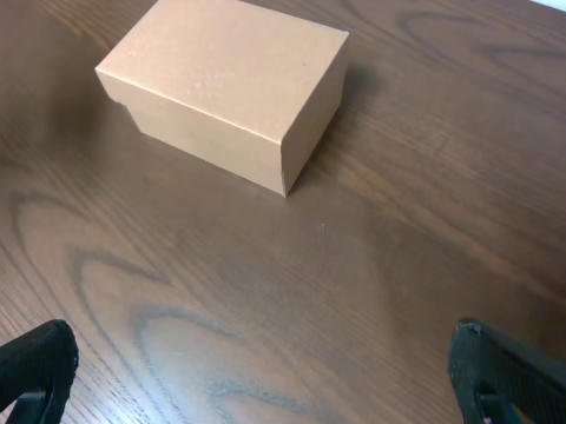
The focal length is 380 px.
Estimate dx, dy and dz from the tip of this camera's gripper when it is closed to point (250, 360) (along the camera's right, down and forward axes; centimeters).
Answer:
(-2.2, 9.5, 23.5)

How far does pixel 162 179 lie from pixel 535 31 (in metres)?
0.468

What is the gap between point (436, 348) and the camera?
328 mm

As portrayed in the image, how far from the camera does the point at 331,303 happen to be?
0.347 metres

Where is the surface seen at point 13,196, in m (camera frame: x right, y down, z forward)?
(-0.304, -0.018, 0.411)

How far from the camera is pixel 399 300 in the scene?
1.132 feet

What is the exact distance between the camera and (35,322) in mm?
352

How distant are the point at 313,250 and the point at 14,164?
36.1 centimetres

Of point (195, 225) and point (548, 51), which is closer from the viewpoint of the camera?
point (195, 225)

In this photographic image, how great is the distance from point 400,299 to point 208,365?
17.9 cm

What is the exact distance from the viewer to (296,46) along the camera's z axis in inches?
13.30

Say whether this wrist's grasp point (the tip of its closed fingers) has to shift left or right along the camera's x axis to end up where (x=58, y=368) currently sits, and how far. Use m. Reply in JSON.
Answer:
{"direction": "left", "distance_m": 0.046}

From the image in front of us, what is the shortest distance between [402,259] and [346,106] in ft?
0.603

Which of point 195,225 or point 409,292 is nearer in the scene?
point 409,292

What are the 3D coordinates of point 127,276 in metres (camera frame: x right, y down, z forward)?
(-0.152, 0.063, 0.366)

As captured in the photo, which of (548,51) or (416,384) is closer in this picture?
(416,384)

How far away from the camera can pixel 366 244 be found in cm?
36.8

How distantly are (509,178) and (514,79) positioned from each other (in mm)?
129

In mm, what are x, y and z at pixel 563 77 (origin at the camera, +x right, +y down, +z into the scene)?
(307, -148, 435)

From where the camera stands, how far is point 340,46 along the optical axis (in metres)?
0.335

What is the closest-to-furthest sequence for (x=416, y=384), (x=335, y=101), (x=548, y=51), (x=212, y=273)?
(x=416, y=384) → (x=212, y=273) → (x=335, y=101) → (x=548, y=51)

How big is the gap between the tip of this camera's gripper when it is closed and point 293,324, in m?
0.255

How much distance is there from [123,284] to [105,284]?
18 millimetres

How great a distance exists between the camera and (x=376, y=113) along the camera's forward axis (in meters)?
0.429

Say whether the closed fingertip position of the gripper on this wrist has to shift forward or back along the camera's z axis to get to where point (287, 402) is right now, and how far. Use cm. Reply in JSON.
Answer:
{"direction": "forward", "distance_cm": 22.1}

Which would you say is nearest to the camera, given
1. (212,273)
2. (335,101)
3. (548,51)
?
(212,273)

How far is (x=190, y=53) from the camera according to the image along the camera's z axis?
0.341 m
